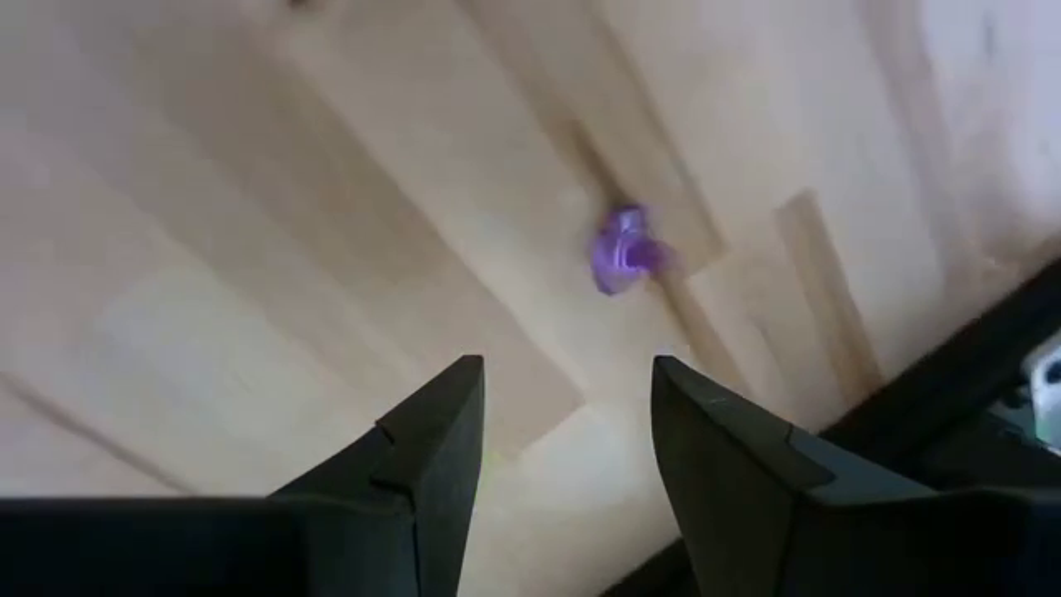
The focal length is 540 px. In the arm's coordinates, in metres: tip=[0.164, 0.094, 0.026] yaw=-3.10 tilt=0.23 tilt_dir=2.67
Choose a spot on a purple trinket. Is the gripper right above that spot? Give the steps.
Purple trinket: at (622, 254)
Spot straight below the gripper: (537, 302)
Gap right in the image ≈ 0.023 m
Gap up in the image ≈ 0.011 m
Image right, in the arm's axes = (cos(yaw), sin(yaw)) = (cos(-3.10), sin(-3.10)) = (-0.999, -0.042)
Image up, in the arm's axes = (-sin(yaw), cos(yaw)) = (0.042, -0.999)
Move = gap right · image right + gap up · image up = 0.023 · (-0.999, -0.042) + 0.011 · (0.042, -0.999) = (-0.023, -0.012) m
Goal = tip + move = (0.164, 0.094) + (-0.023, -0.012) = (0.141, 0.082) m
Length of the move = √((-0.023)² + (-0.012)²) = 0.026 m
Lined up (within 0.02 m)? 0.026 ≥ 0.02, so no
